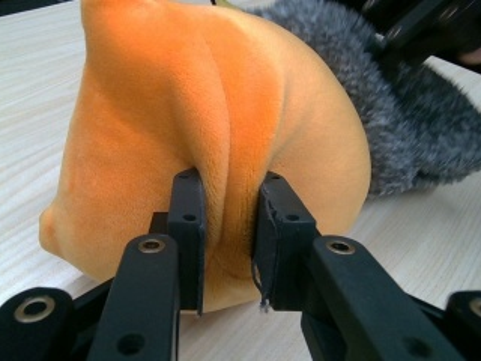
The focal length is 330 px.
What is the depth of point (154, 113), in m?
0.099
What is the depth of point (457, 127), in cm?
17.8
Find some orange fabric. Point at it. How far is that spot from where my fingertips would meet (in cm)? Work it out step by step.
Where the fingertips would meet: at (228, 199), depth ≈ 11.2 cm
Orange fabric: at (229, 187), depth ≈ 9.7 cm
Forward = object depth - fingertip depth = 9.7 - 11.2 = -1.5 cm
Right of the fingertips ≈ -0.1 cm
Down from the fingertips ≈ -0.4 cm
Total distance = sqrt(forward^2 + right^2 + down^2) = sqrt((-1.5)^2 + (-0.1)^2 + (-0.4)^2) = 1.6 cm
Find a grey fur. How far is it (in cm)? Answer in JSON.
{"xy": [406, 113], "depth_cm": 16.9}
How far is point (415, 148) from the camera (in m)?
0.174
